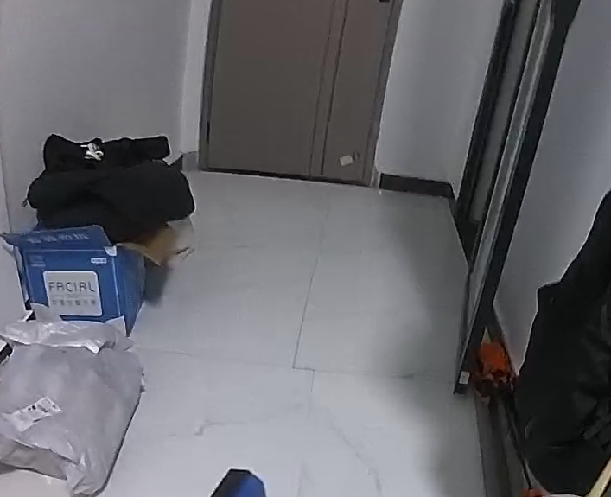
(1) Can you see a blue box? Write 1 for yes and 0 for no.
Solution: 1
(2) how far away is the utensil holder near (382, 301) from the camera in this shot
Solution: I don't see any utensil holder in this image.
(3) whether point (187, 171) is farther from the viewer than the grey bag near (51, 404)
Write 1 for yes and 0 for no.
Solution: 1
